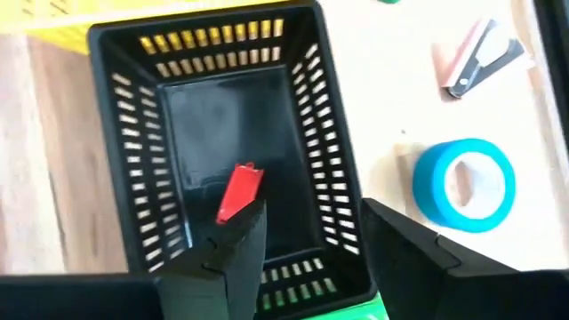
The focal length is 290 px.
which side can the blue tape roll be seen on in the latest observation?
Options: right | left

right

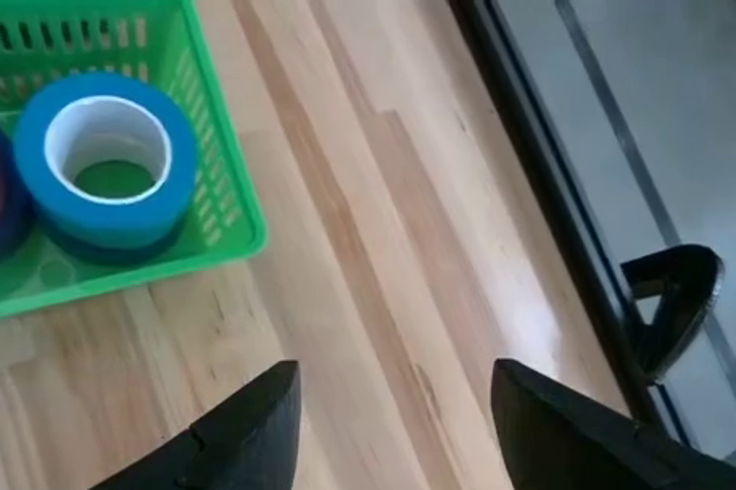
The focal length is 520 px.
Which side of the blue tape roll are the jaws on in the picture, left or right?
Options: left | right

right

